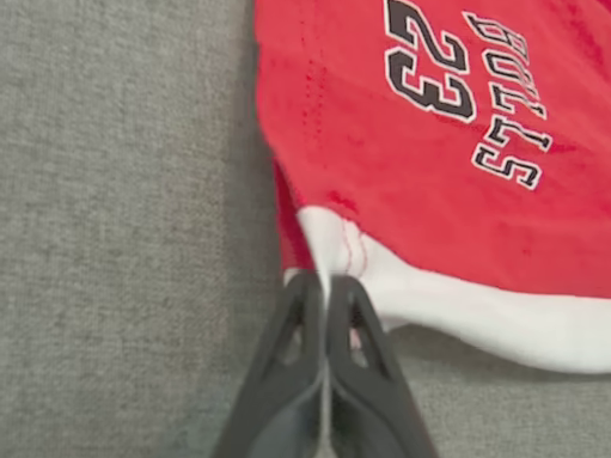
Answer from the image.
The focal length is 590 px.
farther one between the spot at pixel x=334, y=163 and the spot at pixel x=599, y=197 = the spot at pixel x=599, y=197
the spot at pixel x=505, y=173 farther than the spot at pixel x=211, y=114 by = 44 mm
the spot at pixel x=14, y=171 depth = 97 mm
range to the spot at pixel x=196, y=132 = 118 mm
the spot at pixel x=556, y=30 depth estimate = 216 mm
